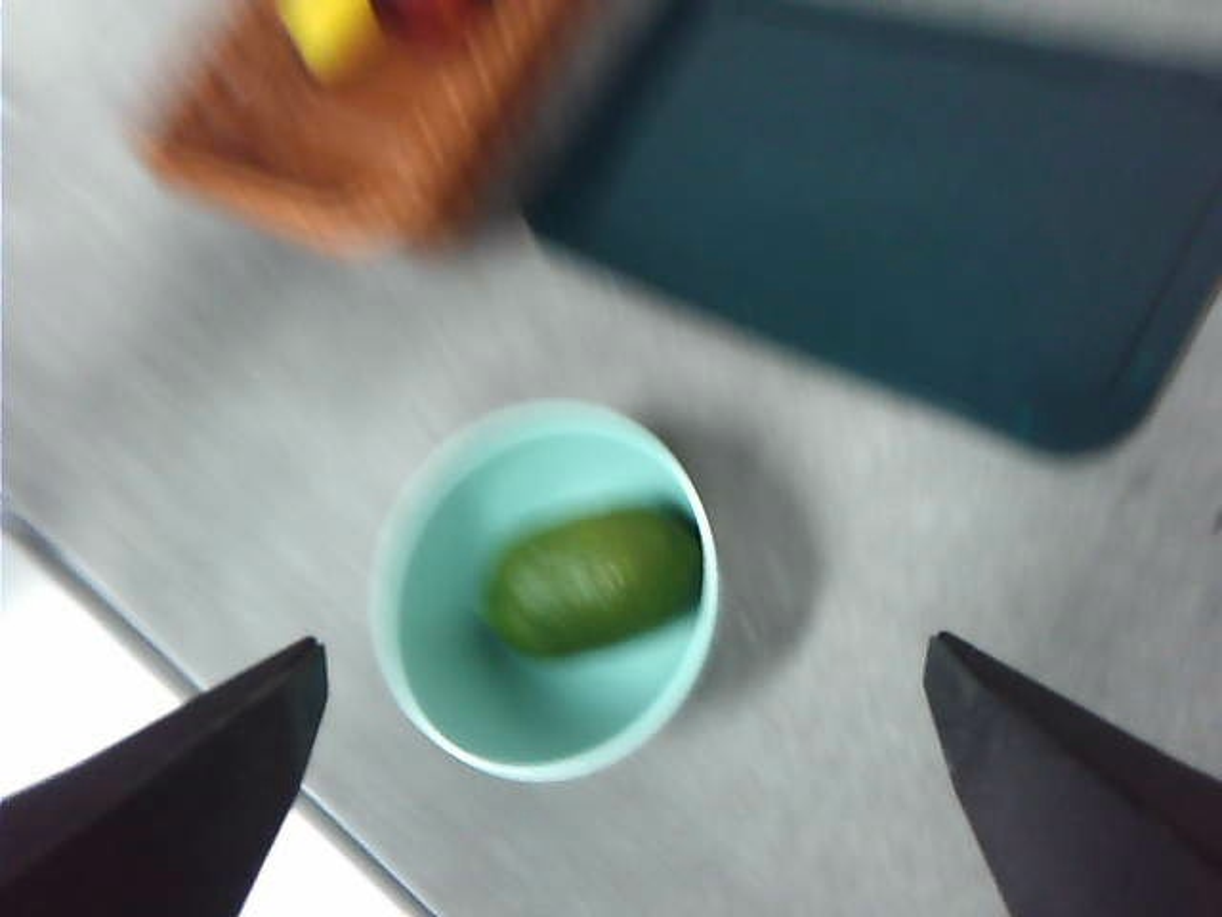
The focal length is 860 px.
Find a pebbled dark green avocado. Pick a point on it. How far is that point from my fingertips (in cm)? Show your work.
Where the fingertips would meet: pixel (633, 662), depth ≈ 12.3 cm
Pebbled dark green avocado: pixel (583, 583), depth ≈ 27.5 cm
Forward = object depth − fingertip depth = 27.5 − 12.3 = 15.2 cm
Right of the fingertips ≈ -1.5 cm
Down from the fingertips ≈ 1.1 cm
Distance = √(forward² + right² + down²) = √(15.2² + (-1.5)² + 1.1²) = 15.3 cm
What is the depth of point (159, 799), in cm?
8.6
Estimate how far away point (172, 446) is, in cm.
42.2
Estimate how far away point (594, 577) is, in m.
0.275
